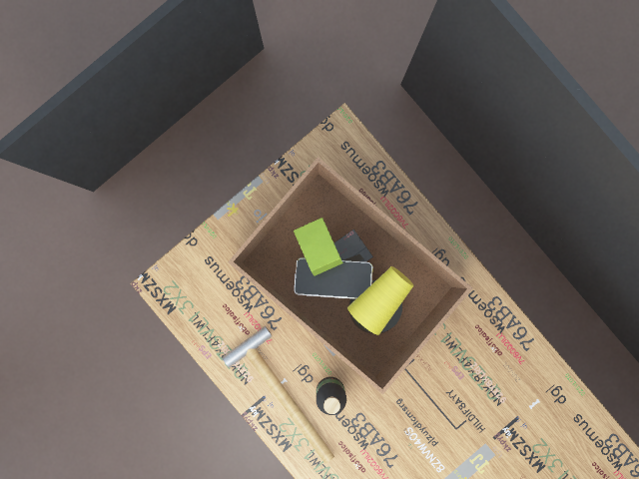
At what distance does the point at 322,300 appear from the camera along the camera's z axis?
81.20 inches

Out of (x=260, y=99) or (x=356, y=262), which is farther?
(x=260, y=99)

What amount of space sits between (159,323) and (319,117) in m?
0.71

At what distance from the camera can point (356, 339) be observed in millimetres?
2060

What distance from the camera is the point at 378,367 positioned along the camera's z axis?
2058 mm

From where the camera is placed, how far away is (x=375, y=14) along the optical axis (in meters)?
2.71

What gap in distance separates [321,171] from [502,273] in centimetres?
90.6

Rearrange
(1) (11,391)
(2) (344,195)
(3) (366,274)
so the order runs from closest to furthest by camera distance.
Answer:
(3) (366,274)
(2) (344,195)
(1) (11,391)

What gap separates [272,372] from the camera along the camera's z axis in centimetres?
204.1

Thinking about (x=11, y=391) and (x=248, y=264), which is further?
(x=11, y=391)

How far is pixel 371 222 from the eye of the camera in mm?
2068

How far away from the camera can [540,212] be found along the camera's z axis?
2.38 m

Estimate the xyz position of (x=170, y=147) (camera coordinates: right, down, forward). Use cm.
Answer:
(-40.6, -25.1, 269.6)

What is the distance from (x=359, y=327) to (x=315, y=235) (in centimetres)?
24.2

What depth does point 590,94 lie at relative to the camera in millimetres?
2703

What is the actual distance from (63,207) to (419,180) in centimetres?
97.2

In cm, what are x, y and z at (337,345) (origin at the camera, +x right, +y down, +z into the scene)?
(3.8, 21.8, 202.7)
